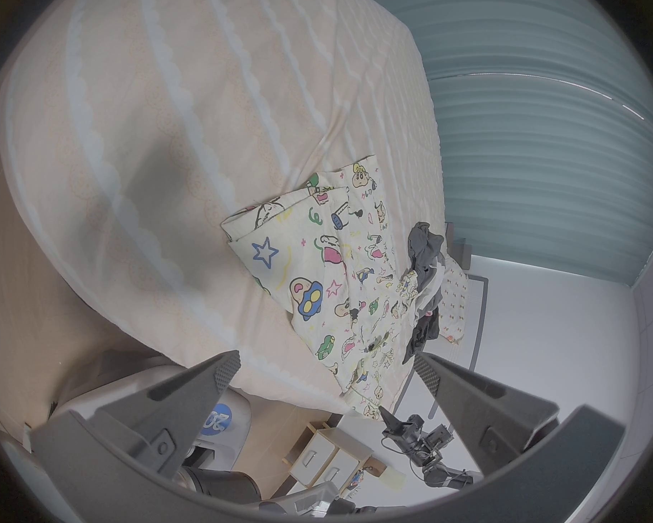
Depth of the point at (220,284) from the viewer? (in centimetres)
15.5 centimetres.
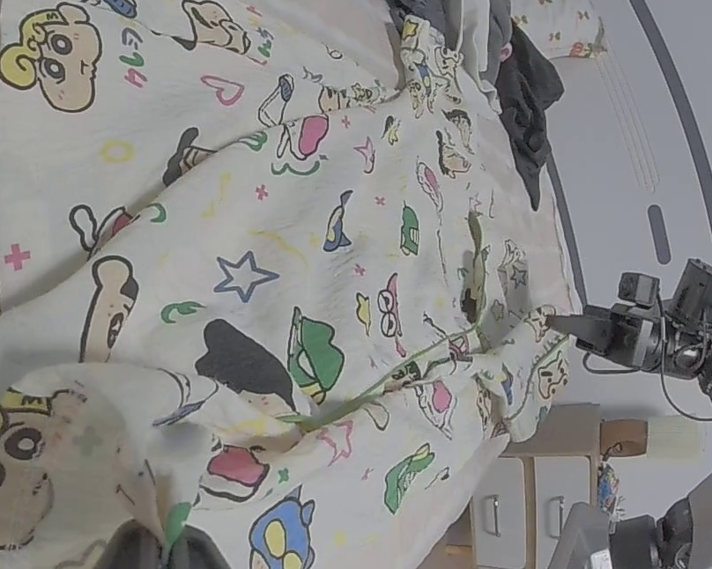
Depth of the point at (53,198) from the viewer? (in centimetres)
11.5 centimetres.
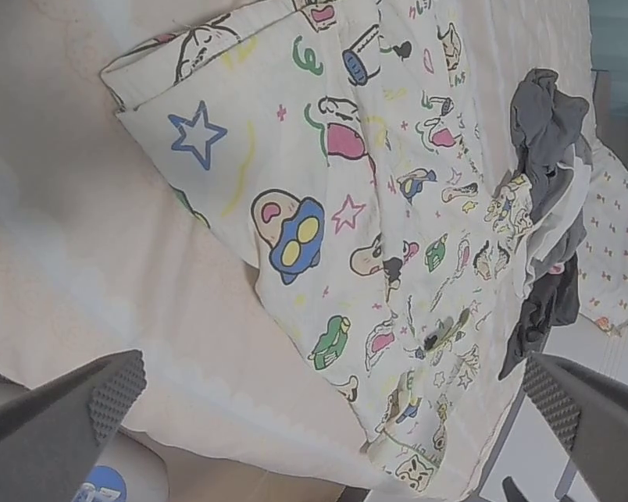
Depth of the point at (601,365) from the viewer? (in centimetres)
124.5 centimetres.
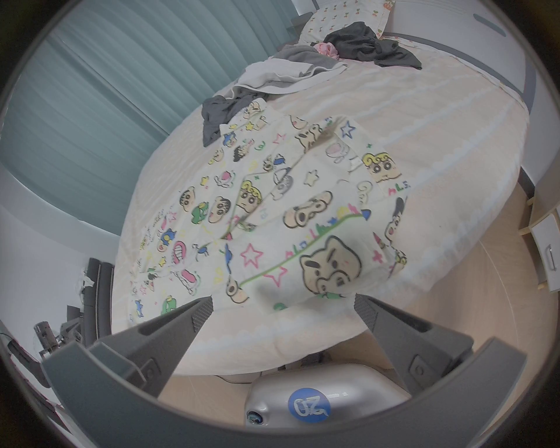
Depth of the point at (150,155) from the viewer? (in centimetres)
113.3 centimetres.
